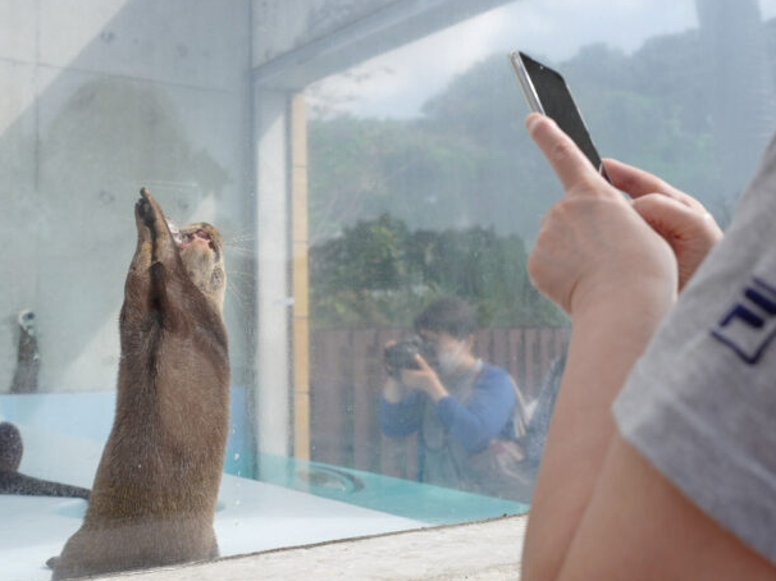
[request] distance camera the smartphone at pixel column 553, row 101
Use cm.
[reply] Its depth is about 97 centimetres.
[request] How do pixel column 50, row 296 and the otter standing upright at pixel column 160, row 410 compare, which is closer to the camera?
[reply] Pixel column 50, row 296 is the nearer one.
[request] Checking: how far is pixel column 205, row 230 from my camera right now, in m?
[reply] Close to 1.40 metres.
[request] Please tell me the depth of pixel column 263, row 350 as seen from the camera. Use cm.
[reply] Estimated at 155 centimetres.
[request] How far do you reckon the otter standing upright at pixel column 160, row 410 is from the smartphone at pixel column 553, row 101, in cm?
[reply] I get 75 centimetres.
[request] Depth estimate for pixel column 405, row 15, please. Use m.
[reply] It's about 1.82 metres away.
